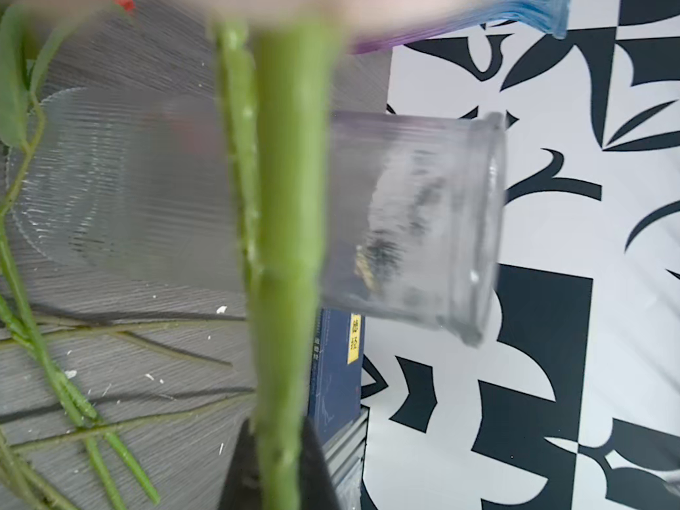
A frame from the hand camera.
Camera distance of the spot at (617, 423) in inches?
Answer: Approximately 26.3 inches
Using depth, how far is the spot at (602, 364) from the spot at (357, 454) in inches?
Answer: Approximately 14.5 inches
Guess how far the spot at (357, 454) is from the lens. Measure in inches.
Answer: Approximately 29.9 inches
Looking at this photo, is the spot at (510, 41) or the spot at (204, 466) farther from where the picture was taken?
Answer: The spot at (510, 41)
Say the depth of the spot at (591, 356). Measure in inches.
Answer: Approximately 26.5 inches
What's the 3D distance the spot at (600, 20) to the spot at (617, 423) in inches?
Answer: Approximately 20.1 inches
